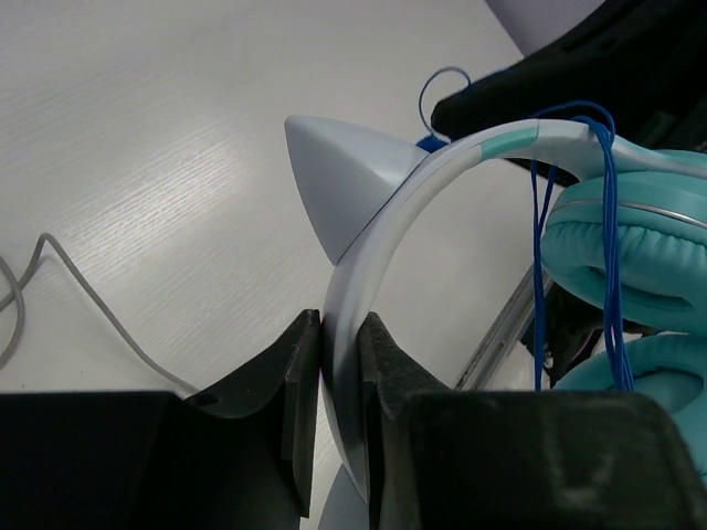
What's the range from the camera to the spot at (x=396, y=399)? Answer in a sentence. It's roughly 7.4 centimetres from the lens.
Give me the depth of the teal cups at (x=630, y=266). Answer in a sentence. I'd say 14.7 centimetres.
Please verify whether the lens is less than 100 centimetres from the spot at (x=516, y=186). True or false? true
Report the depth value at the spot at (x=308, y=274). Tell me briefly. Approximately 39.7 centimetres.
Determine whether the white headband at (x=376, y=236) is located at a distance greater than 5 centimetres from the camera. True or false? true
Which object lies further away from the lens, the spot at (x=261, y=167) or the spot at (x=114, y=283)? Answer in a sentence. My answer is the spot at (x=261, y=167).
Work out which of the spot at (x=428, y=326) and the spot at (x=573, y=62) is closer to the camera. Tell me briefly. The spot at (x=573, y=62), by the look of it.
